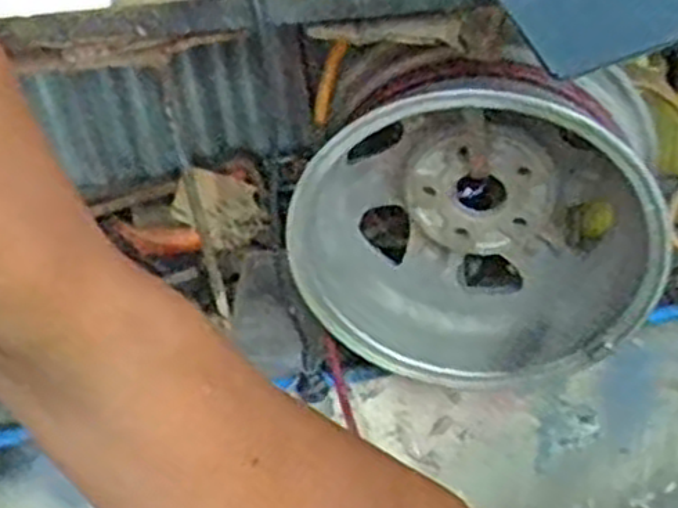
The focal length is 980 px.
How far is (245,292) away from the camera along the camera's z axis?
48.84 inches

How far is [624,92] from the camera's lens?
3.340 ft

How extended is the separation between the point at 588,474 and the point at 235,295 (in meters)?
0.595

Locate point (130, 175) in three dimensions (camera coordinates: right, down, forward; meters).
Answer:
(-0.286, -0.108, 1.364)

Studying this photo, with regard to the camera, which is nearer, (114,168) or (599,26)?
(599,26)

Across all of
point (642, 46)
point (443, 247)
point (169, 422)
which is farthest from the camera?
point (443, 247)

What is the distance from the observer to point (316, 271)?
41.48 inches

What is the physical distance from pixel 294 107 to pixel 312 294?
0.306 metres

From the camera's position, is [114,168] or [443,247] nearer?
[443,247]

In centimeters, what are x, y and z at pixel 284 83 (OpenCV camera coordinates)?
(-6.9, -21.4, 124.3)

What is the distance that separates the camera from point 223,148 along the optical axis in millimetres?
1332

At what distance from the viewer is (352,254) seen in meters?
1.147

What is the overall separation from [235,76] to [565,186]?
1.463ft

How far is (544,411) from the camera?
1306 mm

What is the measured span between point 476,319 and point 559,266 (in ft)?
0.382

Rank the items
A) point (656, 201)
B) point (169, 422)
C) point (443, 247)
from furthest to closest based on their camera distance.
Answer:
1. point (443, 247)
2. point (656, 201)
3. point (169, 422)

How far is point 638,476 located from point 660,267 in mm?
548

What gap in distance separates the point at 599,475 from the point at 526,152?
604 millimetres

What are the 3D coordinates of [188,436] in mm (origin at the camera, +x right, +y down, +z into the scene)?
(-43, 52, 282)

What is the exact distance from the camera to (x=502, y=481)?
1418 mm

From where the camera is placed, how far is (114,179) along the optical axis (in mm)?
1363

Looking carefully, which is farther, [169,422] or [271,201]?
[271,201]

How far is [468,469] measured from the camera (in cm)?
139.8
